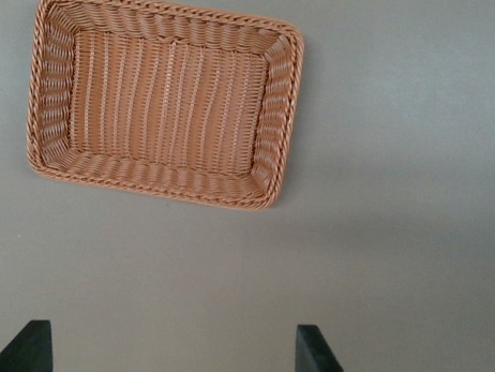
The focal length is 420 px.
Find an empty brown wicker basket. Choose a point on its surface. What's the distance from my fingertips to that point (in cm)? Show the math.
Where the fingertips would meet: pixel (174, 347), depth ≈ 16.4 cm
Empty brown wicker basket: pixel (166, 8), depth ≈ 52.0 cm
Forward = object depth - fingertip depth = 52.0 - 16.4 = 35.6 cm
Right of the fingertips ≈ -3.2 cm
Down from the fingertips ≈ -29.1 cm
Total distance = sqrt(forward^2 + right^2 + down^2) = sqrt(35.6^2 + (-3.2)^2 + (-29.1)^2) = 46.1 cm
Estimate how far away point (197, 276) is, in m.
0.642
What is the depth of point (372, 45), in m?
0.577
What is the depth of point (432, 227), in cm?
61.6
